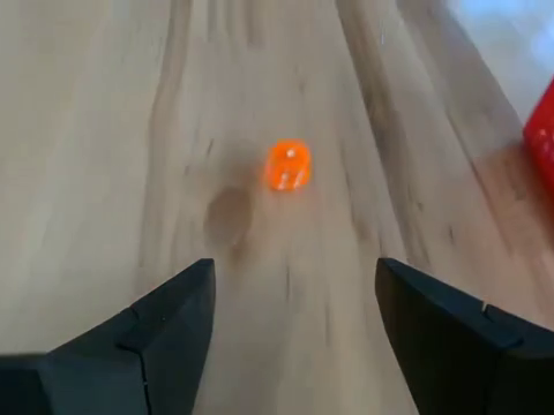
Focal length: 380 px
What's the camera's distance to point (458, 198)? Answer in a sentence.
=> It's 15.8 cm away.
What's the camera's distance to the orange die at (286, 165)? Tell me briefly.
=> Looks like 13.6 cm.
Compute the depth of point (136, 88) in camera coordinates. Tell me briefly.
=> Estimated at 16.1 cm.
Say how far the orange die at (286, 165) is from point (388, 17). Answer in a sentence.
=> They're about 16.2 cm apart.
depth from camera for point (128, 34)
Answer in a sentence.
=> It's about 18.2 cm away.
